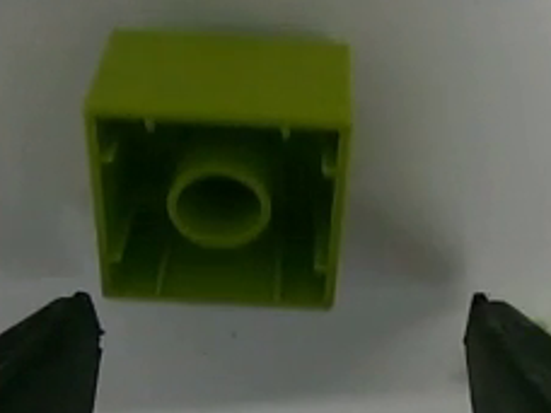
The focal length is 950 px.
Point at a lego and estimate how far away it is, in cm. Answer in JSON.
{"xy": [218, 134], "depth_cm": 12.1}
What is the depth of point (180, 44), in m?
0.124
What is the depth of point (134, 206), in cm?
12.9
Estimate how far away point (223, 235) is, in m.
0.125
